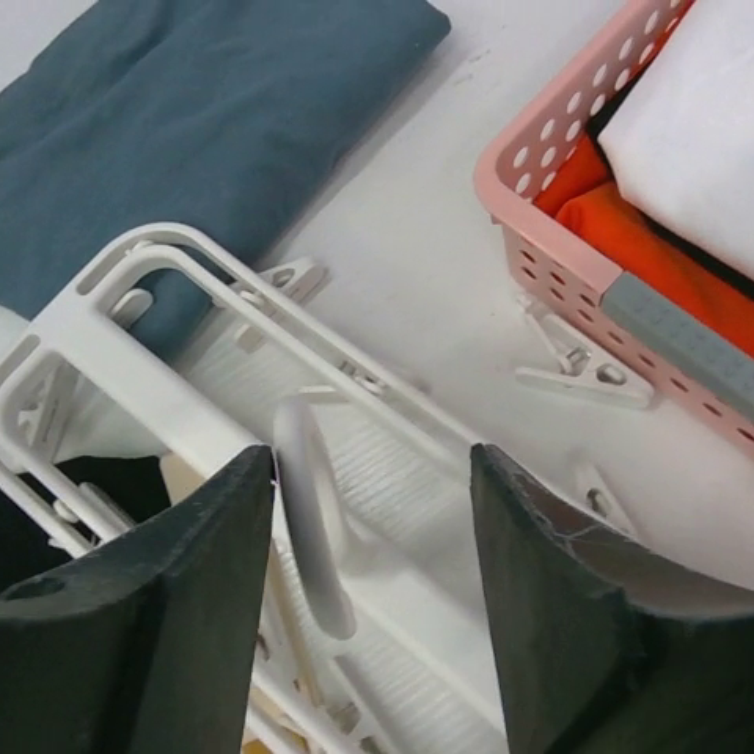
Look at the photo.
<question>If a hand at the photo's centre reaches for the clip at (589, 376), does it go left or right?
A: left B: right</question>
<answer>B</answer>
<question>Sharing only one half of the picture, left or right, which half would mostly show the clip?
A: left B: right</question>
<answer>B</answer>
